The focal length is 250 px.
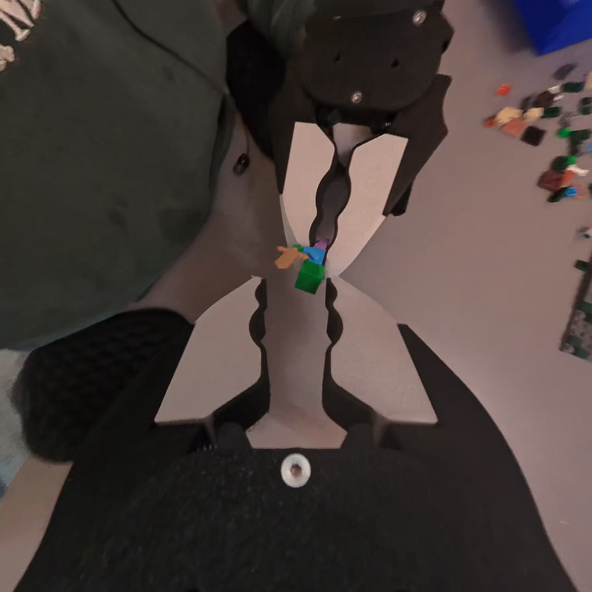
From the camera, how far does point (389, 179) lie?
0.454 feet

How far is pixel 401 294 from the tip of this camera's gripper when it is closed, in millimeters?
142

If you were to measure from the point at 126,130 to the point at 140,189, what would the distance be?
0.04 metres

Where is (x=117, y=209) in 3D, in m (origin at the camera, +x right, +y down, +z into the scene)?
(-0.134, -0.065, 0.186)

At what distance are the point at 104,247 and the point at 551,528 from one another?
42.9 cm

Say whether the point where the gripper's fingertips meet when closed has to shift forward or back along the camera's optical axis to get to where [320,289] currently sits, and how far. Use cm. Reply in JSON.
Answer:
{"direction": "forward", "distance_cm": 10.6}

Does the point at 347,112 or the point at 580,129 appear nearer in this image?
the point at 347,112

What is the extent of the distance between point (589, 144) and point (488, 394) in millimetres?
255

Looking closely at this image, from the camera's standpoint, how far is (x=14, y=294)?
0.544 ft

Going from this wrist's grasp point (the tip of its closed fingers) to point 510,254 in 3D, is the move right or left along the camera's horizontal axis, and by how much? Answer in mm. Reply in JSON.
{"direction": "right", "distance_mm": 204}

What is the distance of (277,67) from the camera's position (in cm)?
25.3

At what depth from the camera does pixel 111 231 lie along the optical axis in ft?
0.62

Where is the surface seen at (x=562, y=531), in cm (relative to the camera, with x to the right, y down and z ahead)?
(22.2, 19.6, 20.7)

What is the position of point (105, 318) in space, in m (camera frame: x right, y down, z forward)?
(-0.186, 0.022, 0.243)

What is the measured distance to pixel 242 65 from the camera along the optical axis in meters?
0.26

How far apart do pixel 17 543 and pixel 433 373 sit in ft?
1.39

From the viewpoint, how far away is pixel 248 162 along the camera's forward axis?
26.9 centimetres

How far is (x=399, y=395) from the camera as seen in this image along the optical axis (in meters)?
0.07

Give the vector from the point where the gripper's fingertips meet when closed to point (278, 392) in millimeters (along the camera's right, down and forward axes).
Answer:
(-17, 102, 98)

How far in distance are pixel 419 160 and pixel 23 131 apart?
224 mm

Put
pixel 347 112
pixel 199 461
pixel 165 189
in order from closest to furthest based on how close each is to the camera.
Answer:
pixel 199 461 < pixel 347 112 < pixel 165 189

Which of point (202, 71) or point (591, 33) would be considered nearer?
point (202, 71)

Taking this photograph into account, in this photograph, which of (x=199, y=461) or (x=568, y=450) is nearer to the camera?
(x=199, y=461)

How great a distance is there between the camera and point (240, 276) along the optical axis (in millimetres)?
260

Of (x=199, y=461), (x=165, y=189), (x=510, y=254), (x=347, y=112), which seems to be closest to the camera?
(x=199, y=461)

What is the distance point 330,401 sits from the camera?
2.89 inches
